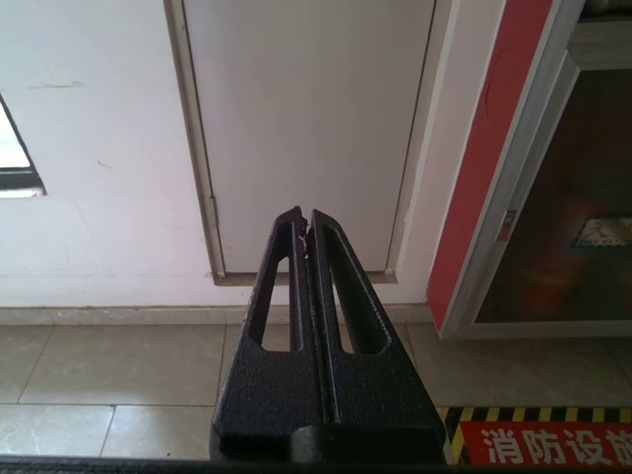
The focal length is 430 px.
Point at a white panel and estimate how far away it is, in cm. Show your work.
Location: (307, 132)
Edges: (203, 138), (409, 138)
Size in pixels = 409 - 203 = 206 px
Actual size: about 50.4 cm
Depth = focal length * actual size / size in pixels = 430 * 50.4 / 206 = 105.2 cm
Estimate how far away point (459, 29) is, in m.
0.85
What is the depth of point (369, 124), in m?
1.02
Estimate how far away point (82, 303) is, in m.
1.42
